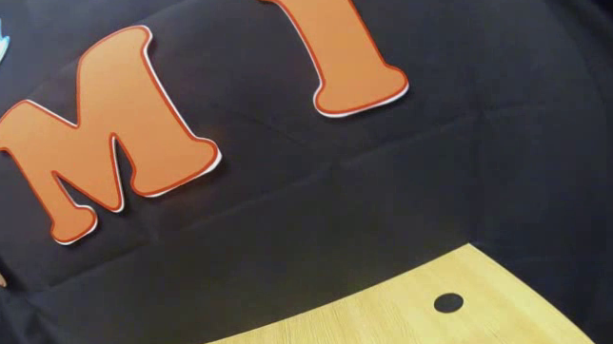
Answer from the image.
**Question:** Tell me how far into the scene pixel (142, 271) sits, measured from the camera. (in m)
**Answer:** 0.453 m

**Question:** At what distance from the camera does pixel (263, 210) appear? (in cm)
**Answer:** 47.3 cm

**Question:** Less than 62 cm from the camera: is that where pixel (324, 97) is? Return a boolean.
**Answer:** True

